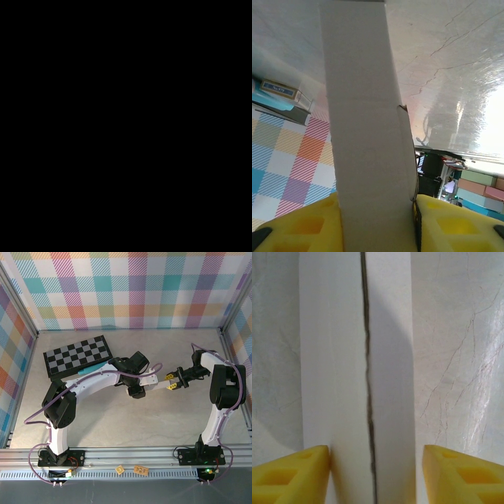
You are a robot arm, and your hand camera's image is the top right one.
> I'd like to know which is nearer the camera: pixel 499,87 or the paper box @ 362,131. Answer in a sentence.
Between pixel 499,87 and the paper box @ 362,131, the one more in the foreground is the paper box @ 362,131.
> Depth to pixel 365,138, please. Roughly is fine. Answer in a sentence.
In this image, the depth of pixel 365,138 is roughly 8 cm.
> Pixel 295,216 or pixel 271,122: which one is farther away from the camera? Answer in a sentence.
Between pixel 295,216 and pixel 271,122, the greater distance from the camera belongs to pixel 271,122.
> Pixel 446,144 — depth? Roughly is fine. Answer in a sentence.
Along the camera's viewing axis, pixel 446,144 is 43 cm out.
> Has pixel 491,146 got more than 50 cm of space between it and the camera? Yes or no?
No.
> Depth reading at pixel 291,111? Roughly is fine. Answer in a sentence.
Along the camera's viewing axis, pixel 291,111 is 54 cm out.
